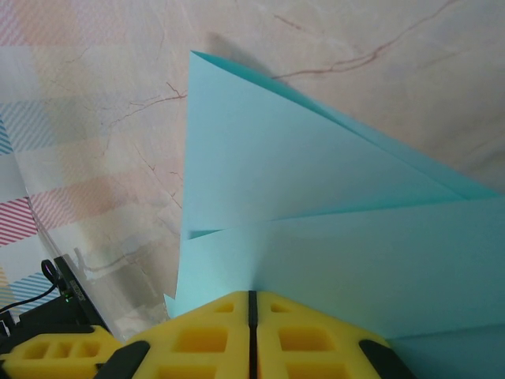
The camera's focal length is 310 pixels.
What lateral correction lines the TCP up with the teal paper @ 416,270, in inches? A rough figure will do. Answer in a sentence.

The lateral shift required before the jaws line up with the teal paper @ 416,270 is 1 in to the right.

